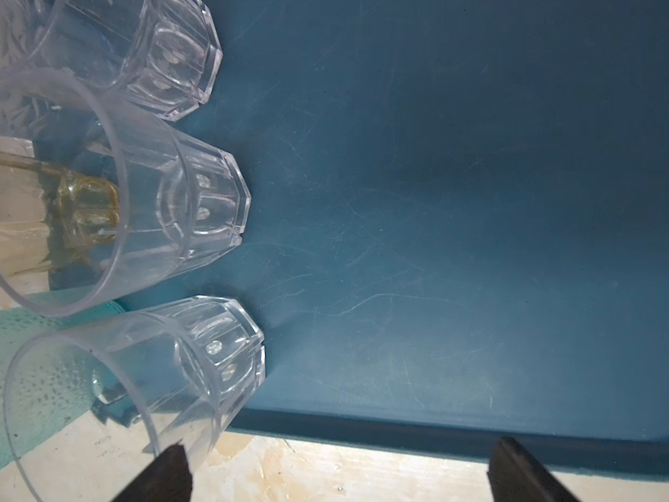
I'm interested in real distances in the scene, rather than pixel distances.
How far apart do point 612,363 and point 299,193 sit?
168mm

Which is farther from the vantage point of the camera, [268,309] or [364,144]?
[268,309]

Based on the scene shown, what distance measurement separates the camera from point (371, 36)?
183mm

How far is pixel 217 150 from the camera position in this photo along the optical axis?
0.663 feet

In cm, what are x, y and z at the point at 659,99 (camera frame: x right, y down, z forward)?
(13.2, -5.7, 14.5)

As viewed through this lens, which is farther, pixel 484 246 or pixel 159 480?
pixel 484 246

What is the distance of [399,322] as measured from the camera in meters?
0.19

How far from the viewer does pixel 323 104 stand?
193mm

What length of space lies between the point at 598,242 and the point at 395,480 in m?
0.15

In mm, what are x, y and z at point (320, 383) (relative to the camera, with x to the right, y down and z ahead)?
(-8, 71, 206)

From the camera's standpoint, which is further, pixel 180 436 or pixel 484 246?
pixel 484 246

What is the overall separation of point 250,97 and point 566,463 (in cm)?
23.5

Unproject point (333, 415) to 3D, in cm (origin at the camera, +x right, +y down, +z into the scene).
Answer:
(-0.1, 8.8, 20.5)

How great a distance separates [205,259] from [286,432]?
0.10m

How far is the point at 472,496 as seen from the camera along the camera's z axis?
18.3cm

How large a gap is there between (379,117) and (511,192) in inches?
2.85

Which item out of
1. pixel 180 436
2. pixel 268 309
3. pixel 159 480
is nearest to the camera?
pixel 159 480

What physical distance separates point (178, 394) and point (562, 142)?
0.19m

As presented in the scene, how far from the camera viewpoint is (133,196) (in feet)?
0.42

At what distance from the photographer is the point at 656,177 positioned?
0.15m

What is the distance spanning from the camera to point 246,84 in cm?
20.8

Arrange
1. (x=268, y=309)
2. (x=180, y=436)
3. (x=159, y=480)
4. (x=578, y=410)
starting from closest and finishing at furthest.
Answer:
1. (x=159, y=480)
2. (x=180, y=436)
3. (x=578, y=410)
4. (x=268, y=309)

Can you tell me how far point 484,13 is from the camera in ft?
0.54
